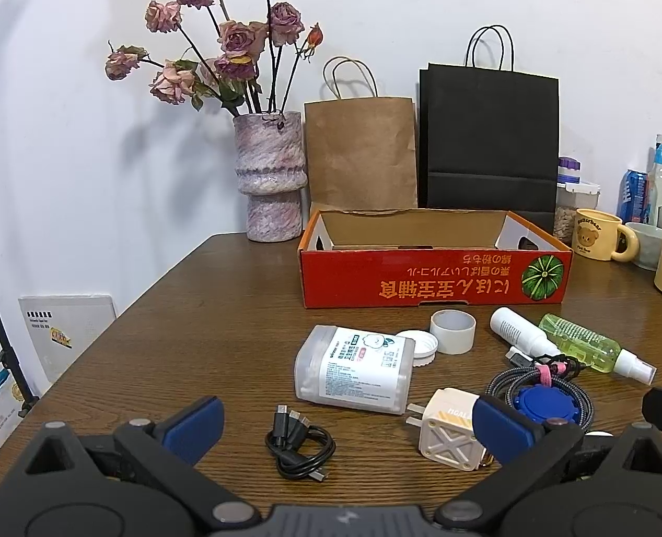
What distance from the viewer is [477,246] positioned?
0.645m

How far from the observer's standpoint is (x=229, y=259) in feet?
2.123

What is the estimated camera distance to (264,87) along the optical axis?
735mm

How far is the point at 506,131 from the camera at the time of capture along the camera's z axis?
0.621 metres

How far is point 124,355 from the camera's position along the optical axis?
369mm

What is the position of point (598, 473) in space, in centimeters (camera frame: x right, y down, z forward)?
(5.5, 4.1, 5.8)

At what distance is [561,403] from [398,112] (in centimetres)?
59.3

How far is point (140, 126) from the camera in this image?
779 millimetres

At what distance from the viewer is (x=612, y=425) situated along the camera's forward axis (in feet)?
0.755

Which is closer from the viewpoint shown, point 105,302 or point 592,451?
point 592,451

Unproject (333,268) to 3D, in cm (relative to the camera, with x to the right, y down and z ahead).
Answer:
(0.2, 0.0, 43.2)

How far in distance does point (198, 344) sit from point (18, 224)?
37.73 inches

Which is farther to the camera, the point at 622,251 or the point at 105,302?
the point at 105,302

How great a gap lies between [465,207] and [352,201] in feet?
0.689

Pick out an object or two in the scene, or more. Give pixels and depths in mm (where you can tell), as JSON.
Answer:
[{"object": "white ribbed screw cap", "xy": [419, 348]}, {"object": "coiled short black cable", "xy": [302, 448]}, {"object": "cream square wall charger", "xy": [448, 437], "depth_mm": 214}, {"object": "white tape ring", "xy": [452, 331]}, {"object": "clear plastic cotton-swab tub", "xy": [357, 369]}, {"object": "brown wooden table", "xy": [184, 330], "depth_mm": 420}]

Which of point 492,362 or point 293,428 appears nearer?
point 293,428

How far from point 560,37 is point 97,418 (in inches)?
39.65

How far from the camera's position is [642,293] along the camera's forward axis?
1.493 feet
